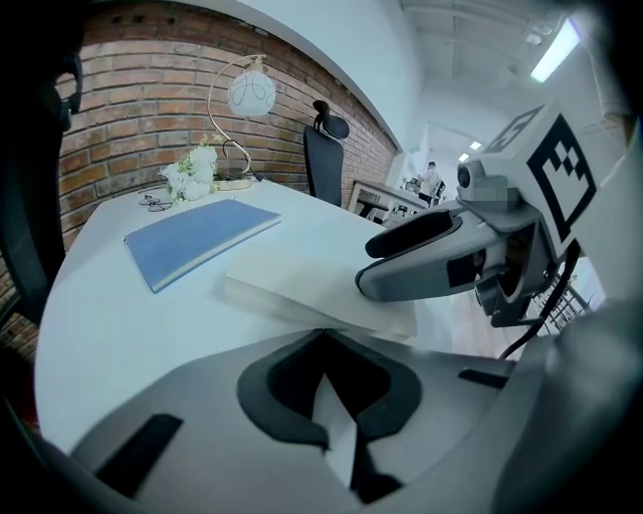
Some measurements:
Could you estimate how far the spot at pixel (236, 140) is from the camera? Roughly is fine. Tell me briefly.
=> I'd say 51 cm.
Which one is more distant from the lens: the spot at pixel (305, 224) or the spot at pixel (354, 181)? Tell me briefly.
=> The farther one is the spot at pixel (354, 181).
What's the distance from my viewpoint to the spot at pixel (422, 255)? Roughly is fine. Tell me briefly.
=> I'd say 8 cm.
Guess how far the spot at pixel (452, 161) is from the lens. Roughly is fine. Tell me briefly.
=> Depth: 336 cm.
